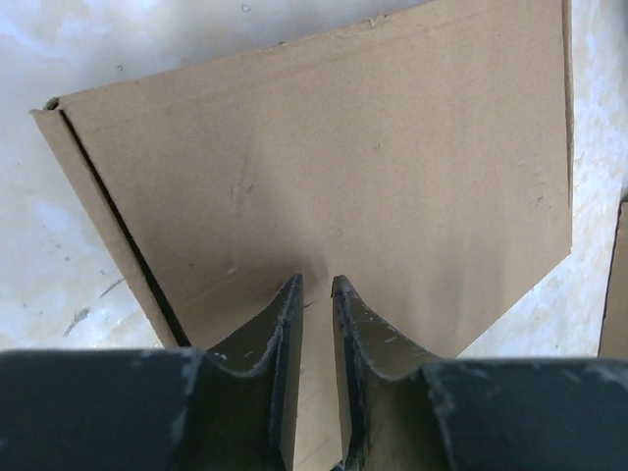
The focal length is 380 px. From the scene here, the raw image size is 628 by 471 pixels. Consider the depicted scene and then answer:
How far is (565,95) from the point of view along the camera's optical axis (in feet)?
0.80

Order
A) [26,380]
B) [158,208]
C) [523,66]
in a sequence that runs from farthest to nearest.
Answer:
[523,66] > [158,208] > [26,380]

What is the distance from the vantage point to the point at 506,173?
22.2 centimetres

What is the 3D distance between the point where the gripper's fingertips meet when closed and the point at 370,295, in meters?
0.04

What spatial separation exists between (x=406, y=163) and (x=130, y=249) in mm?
121

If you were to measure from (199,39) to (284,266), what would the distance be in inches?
4.25

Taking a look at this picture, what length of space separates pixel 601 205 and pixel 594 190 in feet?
0.11

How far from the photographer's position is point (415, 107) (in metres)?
0.17

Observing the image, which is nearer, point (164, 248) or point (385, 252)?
point (164, 248)

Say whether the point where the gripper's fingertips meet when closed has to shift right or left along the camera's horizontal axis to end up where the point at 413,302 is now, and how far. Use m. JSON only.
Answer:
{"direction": "right", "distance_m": 0.048}

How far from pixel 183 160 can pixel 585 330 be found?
54.6cm

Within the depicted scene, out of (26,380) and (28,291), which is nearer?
(26,380)

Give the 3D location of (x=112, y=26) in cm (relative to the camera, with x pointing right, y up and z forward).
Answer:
(-8.2, 8.3, 15.0)

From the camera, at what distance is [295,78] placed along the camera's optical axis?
138mm

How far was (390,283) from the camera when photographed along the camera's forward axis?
7.27 inches

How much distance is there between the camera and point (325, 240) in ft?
0.52

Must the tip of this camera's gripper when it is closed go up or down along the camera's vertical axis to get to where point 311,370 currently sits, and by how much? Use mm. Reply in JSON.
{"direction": "down", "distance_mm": 39}

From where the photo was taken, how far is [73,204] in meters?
0.15

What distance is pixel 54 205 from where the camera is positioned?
0.15 metres

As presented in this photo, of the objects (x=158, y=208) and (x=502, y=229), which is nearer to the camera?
(x=158, y=208)

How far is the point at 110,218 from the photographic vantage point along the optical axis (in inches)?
4.53

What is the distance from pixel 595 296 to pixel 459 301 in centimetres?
37.8

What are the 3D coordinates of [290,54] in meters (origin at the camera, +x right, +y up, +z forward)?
(-0.010, 0.064, 0.135)

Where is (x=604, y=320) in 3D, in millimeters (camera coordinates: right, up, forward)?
(387, -114, 513)

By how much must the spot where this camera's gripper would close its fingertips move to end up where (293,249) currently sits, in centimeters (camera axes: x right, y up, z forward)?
(-1.1, 1.4, 0.1)

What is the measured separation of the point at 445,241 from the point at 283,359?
15.1 cm

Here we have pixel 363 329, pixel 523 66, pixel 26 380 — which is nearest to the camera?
pixel 26 380
